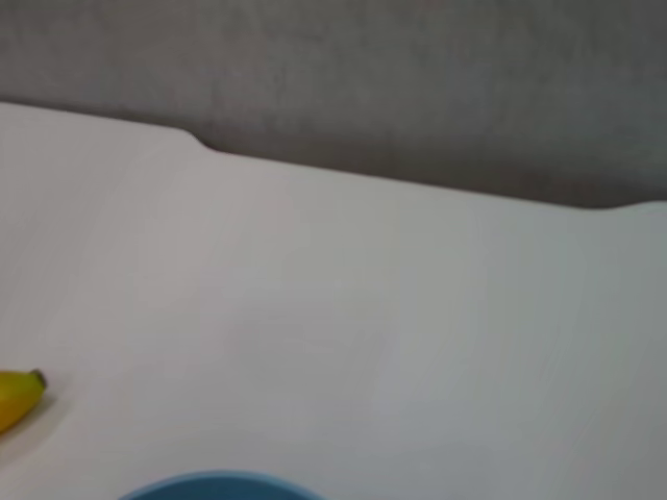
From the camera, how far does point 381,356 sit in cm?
37.2

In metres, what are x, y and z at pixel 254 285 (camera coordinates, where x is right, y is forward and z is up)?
(-0.058, 0.428, -0.023)

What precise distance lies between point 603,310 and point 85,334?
323 mm

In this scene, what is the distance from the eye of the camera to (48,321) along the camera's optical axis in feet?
1.379

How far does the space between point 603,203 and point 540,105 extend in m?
0.096

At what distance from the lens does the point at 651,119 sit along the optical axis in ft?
1.406

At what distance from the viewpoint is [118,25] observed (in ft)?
1.802

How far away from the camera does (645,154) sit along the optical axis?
448 mm

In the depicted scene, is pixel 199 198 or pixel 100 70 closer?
pixel 199 198

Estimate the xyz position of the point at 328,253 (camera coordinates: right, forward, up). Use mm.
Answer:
(-8, 446, -2)

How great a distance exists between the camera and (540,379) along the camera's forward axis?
34.9 cm

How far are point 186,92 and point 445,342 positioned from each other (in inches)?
13.56

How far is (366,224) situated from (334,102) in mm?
115

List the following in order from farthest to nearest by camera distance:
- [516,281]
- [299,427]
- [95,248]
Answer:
[95,248] > [516,281] > [299,427]

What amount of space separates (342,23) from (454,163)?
139 millimetres

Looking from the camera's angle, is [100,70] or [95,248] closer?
[95,248]

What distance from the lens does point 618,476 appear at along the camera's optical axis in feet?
0.997

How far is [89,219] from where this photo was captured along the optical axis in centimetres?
50.3

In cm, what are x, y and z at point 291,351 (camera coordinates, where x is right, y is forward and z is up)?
(-3.0, 38.1, -6.1)

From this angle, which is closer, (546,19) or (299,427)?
(299,427)

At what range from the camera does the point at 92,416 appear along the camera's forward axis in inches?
14.14

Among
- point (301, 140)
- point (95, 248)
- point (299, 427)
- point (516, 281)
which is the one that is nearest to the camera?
point (299, 427)

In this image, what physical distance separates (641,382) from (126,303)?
31.8cm
